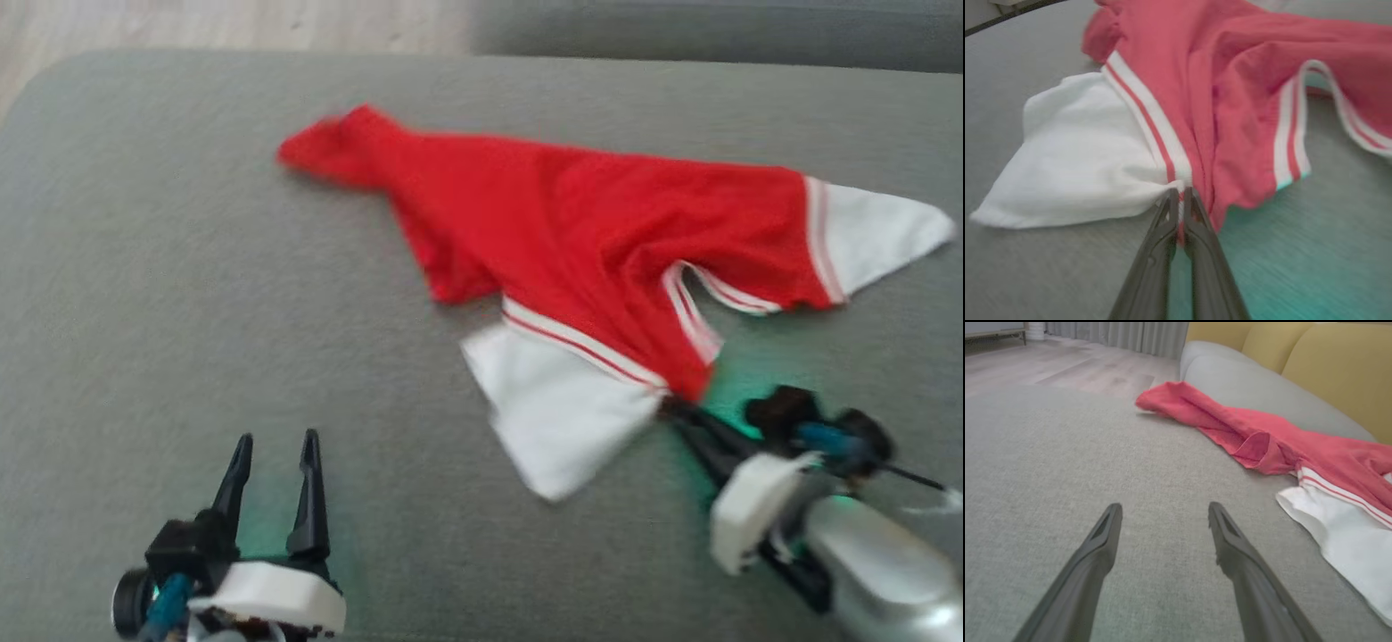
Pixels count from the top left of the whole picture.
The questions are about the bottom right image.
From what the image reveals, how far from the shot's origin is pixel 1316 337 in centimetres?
122.0

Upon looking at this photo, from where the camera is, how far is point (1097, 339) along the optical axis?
3154mm

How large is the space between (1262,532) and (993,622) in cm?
18.7

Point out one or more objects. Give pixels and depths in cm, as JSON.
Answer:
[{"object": "garment", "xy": [1280, 447], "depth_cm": 24.9}]

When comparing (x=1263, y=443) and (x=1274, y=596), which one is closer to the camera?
(x=1274, y=596)

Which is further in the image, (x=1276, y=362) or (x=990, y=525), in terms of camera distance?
(x=1276, y=362)

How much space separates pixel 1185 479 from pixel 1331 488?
0.149 metres

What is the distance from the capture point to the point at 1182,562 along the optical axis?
14.8cm

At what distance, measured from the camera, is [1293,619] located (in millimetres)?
56

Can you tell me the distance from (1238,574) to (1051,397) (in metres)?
0.375

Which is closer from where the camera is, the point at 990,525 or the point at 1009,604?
the point at 1009,604

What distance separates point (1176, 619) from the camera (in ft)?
0.400

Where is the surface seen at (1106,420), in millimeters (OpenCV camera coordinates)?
(-96, -83, 291)

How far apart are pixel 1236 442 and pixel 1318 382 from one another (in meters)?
1.116

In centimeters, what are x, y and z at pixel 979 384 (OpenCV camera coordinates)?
(-118.7, -59.3, 121.5)

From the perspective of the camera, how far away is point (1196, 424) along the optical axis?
31.7 centimetres

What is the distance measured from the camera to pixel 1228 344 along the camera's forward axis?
244.4 cm

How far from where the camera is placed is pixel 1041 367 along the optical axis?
1.711 meters
